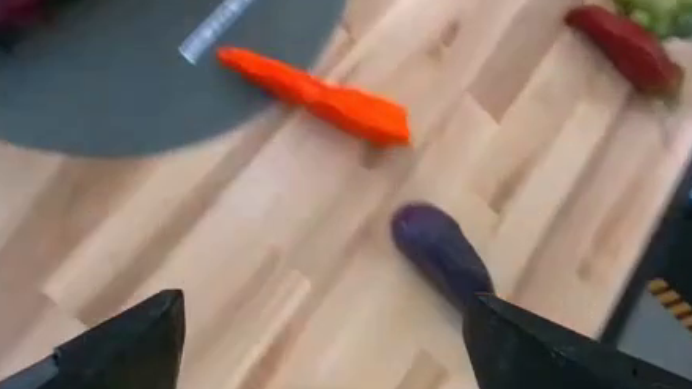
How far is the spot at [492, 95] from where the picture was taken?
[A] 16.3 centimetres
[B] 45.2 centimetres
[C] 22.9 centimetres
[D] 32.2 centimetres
B

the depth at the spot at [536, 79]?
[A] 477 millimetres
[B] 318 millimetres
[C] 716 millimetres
A

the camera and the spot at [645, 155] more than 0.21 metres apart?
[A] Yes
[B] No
A

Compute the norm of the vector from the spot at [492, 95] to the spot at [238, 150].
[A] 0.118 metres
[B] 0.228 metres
B

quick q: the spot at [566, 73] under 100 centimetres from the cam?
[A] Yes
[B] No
A

